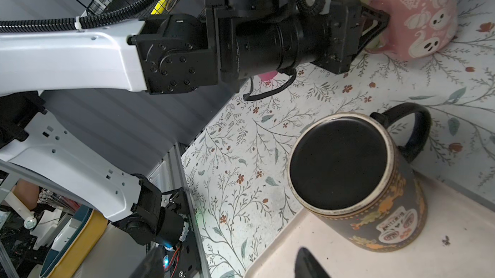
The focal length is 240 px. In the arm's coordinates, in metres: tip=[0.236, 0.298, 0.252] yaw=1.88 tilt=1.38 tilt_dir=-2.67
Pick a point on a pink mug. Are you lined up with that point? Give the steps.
Pink mug: at (417, 8)
Spot straight below the gripper: below the image
Offset right in the image ~ 0.182 m
Offset up in the image ~ 0.259 m
Image right, in the arm's axes = (cos(yaw), sin(yaw)) = (cos(1.88), sin(1.88)) = (-0.304, 0.953)
Image up, in the arm's axes = (-sin(yaw), cos(yaw)) = (-0.953, -0.304)
Move = offset right * image right + offset up * image up = 0.182 * (-0.304, 0.953) + 0.259 * (-0.953, -0.304) = (-0.302, 0.095) m
Target = tip + move = (0.236, 0.298) + (-0.302, 0.095) = (-0.066, 0.393) m
Distance to move = sqrt((-0.302)**2 + 0.095**2) = 0.317 m
Lined up (within 0.02 m)? 0.317 >= 0.02, so no
